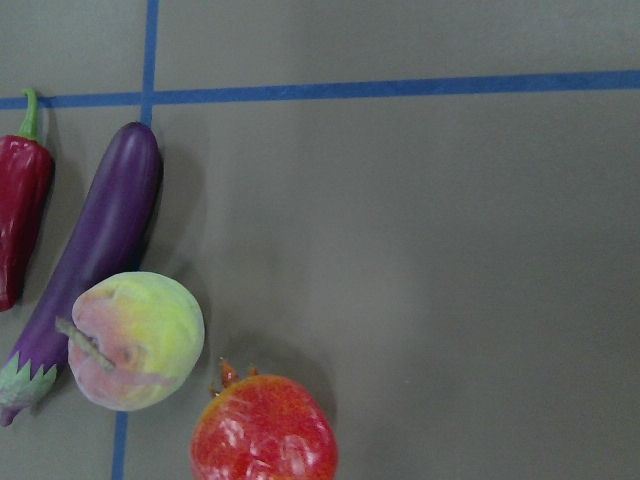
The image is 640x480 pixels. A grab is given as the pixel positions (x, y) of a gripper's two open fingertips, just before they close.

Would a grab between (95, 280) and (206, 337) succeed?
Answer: Yes

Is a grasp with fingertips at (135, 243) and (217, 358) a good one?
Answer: No

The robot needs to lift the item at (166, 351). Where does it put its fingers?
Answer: [[105, 275], [188, 385]]

